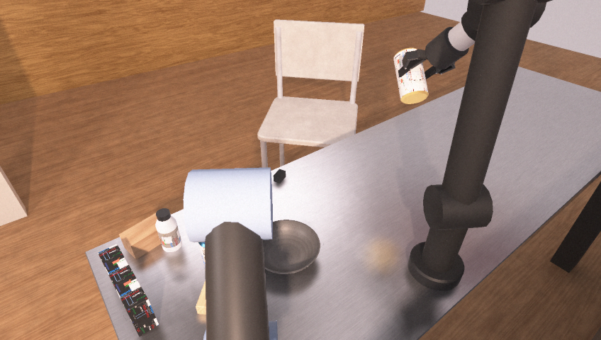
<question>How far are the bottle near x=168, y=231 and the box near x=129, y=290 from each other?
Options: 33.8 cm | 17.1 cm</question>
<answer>17.1 cm</answer>
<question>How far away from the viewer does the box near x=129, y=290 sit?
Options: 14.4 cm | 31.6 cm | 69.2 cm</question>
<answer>69.2 cm</answer>
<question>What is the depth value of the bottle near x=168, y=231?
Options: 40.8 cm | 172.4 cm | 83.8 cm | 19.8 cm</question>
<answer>83.8 cm</answer>
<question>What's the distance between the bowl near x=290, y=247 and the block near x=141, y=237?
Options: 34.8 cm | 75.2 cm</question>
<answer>34.8 cm</answer>
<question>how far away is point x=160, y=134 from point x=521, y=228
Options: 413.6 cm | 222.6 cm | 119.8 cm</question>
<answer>222.6 cm</answer>
